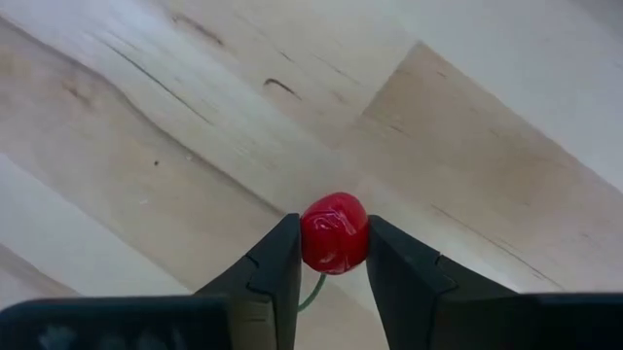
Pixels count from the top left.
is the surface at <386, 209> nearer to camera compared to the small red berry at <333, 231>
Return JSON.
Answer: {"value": false}
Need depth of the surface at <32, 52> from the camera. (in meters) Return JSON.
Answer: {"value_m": 0.121}
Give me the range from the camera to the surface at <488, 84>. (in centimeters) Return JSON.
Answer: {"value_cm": 10.0}
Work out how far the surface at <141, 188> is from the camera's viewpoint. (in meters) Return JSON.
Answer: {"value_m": 0.129}
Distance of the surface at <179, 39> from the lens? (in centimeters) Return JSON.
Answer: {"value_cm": 11.1}
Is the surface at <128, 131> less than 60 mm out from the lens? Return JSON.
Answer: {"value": false}
